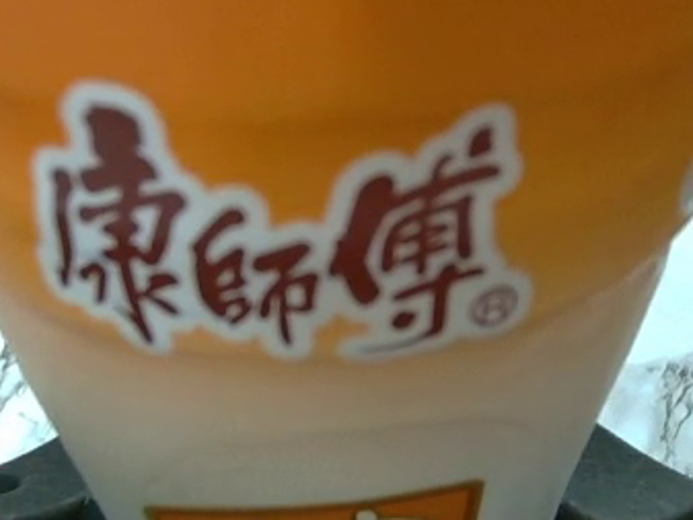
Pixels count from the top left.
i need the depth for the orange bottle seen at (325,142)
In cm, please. Roughly 4.4 cm.
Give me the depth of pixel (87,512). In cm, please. It's roughly 6.8 cm from the lens.
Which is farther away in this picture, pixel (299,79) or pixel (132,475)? That's pixel (132,475).
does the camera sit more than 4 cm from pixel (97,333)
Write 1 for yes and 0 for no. 1
